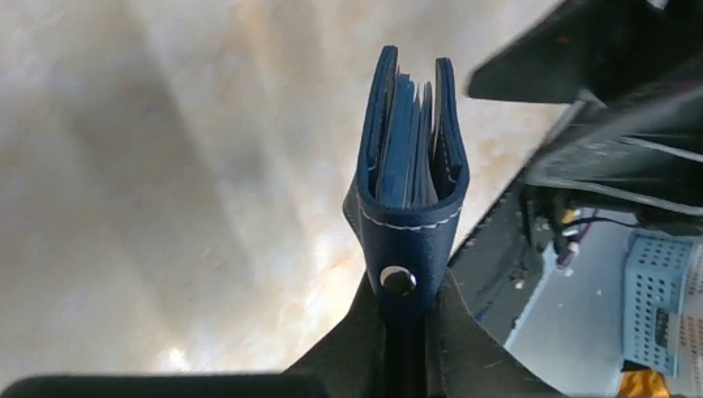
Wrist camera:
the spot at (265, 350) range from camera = 237 mm
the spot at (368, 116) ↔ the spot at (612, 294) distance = 742 mm
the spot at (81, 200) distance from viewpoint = 169 mm
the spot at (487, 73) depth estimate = 240 mm
